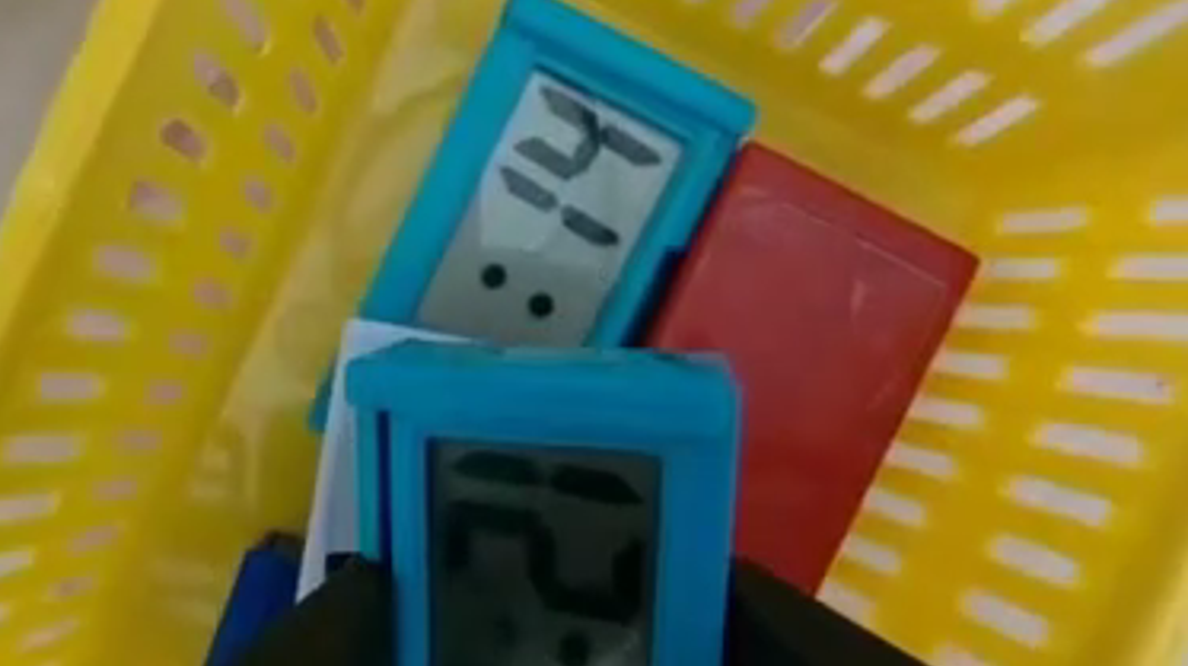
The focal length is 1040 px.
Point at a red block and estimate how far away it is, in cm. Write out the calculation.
Position in the image: (820, 285)
Opposite edges: (664, 308), (900, 426)
Size in pixels = sqrt((900 - 664)^2 + (426 - 308)^2) = 264 px
Real size: about 3.2 cm
Distance = focal length * real size / size in pixels = 1040 * 3.2 / 264 = 12.6 cm
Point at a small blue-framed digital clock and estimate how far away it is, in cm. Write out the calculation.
Position in the image: (594, 135)
Opposite edges: (440, 148), (670, 259)
Size in pixels = sqrt((670 - 440)^2 + (259 - 148)^2) = 255 px
Real size: about 3.1 cm
Distance = focal length * real size / size in pixels = 1040 * 3.1 / 255 = 12.6 cm
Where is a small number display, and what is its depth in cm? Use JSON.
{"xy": [546, 521], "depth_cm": 9.6}
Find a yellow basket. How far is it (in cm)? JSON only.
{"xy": [1074, 39], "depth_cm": 10.9}
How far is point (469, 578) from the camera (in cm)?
9.8
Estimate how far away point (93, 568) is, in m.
0.14
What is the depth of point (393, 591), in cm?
9.9
